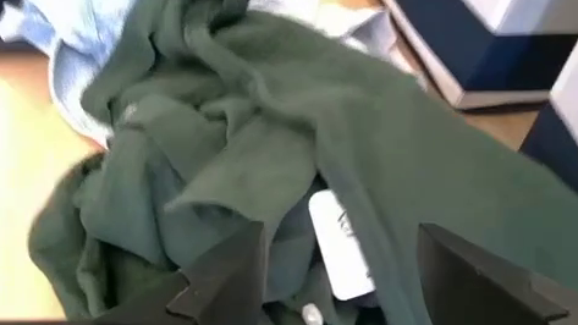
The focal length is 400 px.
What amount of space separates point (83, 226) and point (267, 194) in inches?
3.72

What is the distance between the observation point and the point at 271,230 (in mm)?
162

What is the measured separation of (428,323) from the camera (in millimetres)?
180

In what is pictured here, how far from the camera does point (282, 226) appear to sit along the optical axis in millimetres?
177

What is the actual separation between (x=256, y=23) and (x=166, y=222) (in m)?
0.161

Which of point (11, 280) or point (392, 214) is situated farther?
point (11, 280)

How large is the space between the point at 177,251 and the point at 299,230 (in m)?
0.060

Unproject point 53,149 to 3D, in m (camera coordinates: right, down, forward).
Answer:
(-0.179, -0.010, 0.309)

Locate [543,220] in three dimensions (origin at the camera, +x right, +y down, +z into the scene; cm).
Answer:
(12.9, 2.9, 19.4)

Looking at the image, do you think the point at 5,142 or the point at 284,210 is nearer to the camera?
the point at 284,210

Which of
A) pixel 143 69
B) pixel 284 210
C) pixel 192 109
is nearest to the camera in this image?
pixel 284 210

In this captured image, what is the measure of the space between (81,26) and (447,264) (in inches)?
13.22

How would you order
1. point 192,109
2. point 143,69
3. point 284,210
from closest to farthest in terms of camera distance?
point 284,210 < point 192,109 < point 143,69

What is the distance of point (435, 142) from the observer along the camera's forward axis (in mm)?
206

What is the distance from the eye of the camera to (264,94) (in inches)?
8.49

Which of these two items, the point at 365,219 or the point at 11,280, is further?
the point at 11,280

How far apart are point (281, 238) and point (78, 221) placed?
0.349ft

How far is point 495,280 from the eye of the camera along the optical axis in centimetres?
6.9

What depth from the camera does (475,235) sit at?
184 millimetres

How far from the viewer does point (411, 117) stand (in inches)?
8.33

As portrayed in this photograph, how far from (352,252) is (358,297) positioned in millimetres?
24

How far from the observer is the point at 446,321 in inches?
3.39

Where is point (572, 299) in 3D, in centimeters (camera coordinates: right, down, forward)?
(4.7, 2.3, 6.3)
